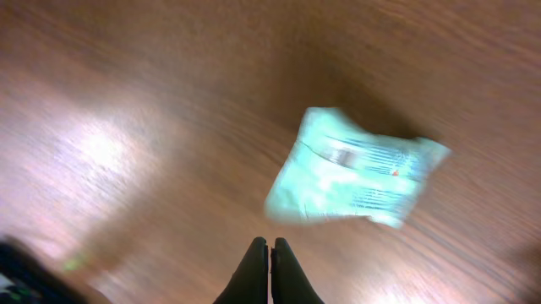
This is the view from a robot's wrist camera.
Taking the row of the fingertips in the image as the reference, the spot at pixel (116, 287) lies below it.
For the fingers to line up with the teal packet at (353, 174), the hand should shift 7 centimeters to the right.
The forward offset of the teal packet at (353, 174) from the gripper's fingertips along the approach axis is 14 centimeters.
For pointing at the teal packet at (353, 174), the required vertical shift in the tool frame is down.
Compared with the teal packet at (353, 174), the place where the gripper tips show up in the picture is lower.
